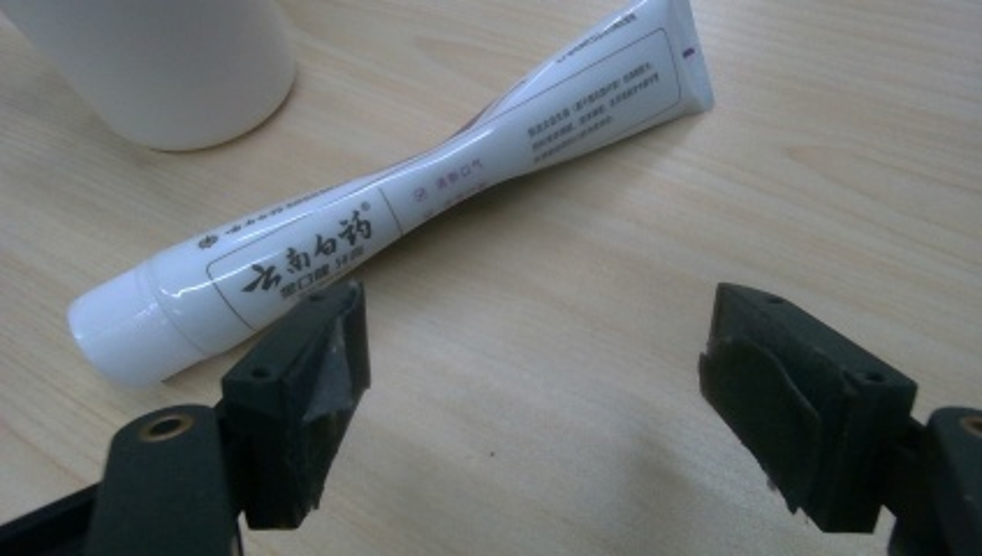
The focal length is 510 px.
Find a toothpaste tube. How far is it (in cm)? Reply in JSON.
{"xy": [383, 209], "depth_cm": 12.7}
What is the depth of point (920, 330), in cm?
13.5
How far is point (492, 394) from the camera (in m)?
0.13
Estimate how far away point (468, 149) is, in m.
0.13
